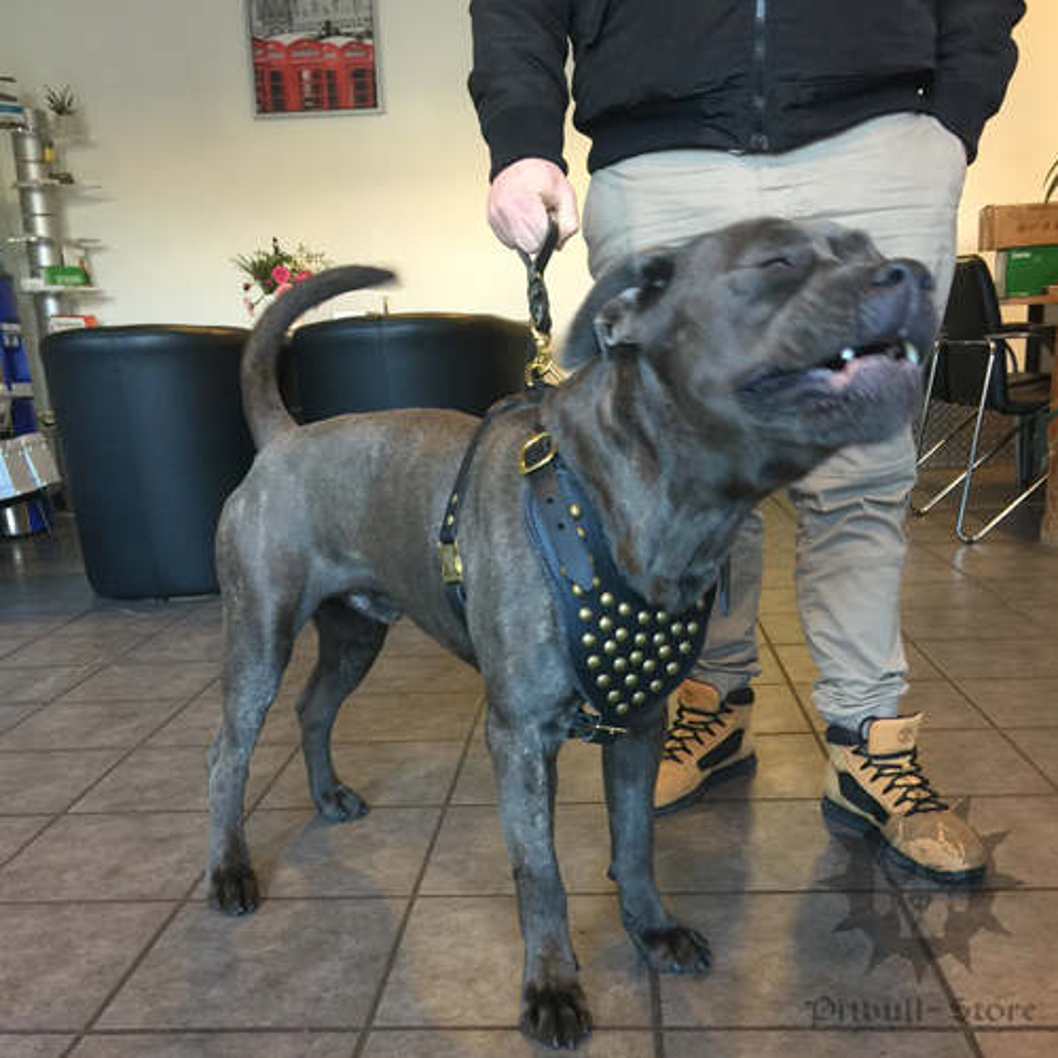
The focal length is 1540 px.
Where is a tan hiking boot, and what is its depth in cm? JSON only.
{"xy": [898, 800], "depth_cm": 176.9}
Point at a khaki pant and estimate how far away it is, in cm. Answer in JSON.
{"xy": [860, 479], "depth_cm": 178.4}
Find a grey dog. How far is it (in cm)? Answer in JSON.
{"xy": [652, 479], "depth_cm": 137.5}
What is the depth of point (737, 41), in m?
1.64
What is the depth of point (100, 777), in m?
2.14
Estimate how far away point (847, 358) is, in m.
1.25
